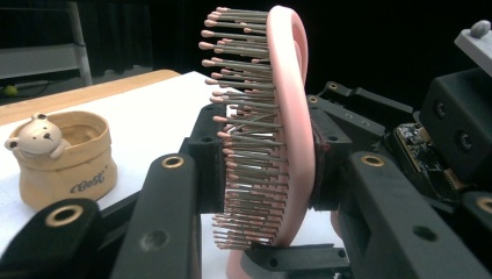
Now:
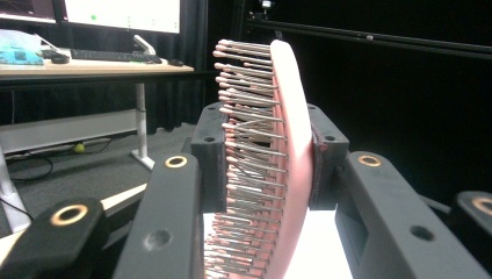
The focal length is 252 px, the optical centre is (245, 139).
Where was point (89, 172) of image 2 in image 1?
hidden
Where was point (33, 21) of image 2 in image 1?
out of view
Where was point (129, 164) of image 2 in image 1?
hidden
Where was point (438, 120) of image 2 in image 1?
[379, 43]
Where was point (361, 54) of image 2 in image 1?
out of view
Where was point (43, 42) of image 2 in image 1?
out of view
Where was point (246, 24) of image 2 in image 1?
out of view
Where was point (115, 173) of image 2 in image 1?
hidden
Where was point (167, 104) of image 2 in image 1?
[113, 42]
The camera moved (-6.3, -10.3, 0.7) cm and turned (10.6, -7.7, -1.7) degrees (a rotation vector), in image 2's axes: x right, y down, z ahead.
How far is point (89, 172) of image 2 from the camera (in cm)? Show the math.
Match in image 1: hidden, so can't triangulate
Depth ≈ 166.5 cm
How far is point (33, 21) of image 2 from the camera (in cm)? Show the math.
Match in image 1: out of view, so can't triangulate
Depth ≈ 120.2 cm
